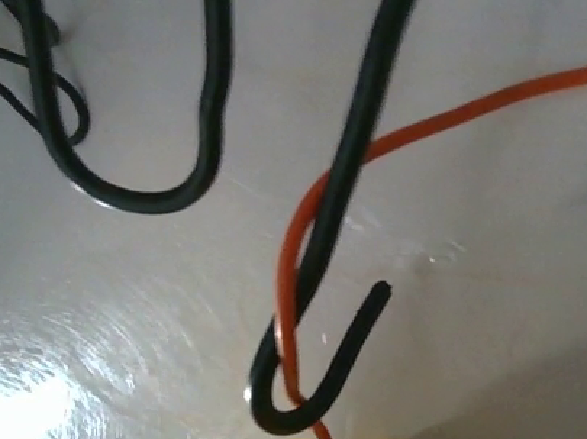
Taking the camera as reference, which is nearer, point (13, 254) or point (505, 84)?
point (505, 84)

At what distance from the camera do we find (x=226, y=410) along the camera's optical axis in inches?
4.30

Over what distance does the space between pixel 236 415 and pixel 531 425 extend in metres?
0.057

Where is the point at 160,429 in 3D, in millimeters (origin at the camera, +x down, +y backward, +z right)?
(47, -125, -29)

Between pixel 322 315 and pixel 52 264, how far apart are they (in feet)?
0.247

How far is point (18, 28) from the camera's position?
0.119m

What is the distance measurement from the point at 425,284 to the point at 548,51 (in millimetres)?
33

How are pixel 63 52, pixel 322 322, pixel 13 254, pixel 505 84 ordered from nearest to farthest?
1. pixel 505 84
2. pixel 322 322
3. pixel 63 52
4. pixel 13 254

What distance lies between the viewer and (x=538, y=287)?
0.067m

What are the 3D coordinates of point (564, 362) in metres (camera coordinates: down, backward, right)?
(0.018, -0.067, 0.034)

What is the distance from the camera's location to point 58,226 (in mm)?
129

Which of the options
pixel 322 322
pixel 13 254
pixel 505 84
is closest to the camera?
pixel 505 84

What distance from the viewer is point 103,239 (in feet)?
0.393

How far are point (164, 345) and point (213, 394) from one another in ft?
0.049

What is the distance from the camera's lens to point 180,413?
119 mm

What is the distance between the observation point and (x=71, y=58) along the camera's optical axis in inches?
4.39

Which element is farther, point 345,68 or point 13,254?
point 13,254

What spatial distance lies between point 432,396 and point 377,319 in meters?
0.014

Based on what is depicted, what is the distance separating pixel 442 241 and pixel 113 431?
0.102 meters

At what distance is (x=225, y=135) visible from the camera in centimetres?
9.2

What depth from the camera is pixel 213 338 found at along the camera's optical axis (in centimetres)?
10.6

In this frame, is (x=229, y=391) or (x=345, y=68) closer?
(x=345, y=68)

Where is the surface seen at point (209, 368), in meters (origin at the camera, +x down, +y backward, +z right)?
(0.029, -0.109, -0.016)
